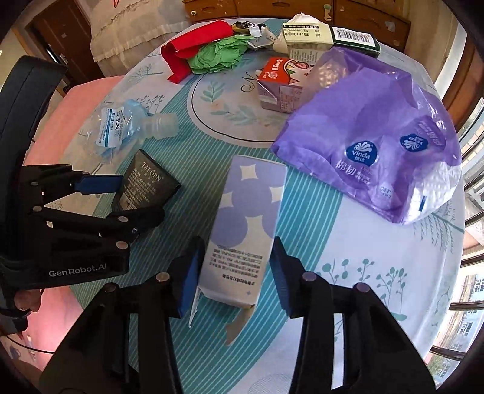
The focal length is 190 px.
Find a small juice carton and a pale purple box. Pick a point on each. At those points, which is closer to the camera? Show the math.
Small juice carton: at (281, 88), depth ≈ 14.3 cm
Pale purple box: at (245, 224), depth ≈ 10.2 cm
Compare the depths: 10.2 < 14.3
Answer: pale purple box
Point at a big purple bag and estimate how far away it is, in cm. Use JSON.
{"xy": [372, 151], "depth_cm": 10.3}
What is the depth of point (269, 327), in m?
0.104
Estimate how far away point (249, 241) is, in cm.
9.8
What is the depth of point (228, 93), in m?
0.200
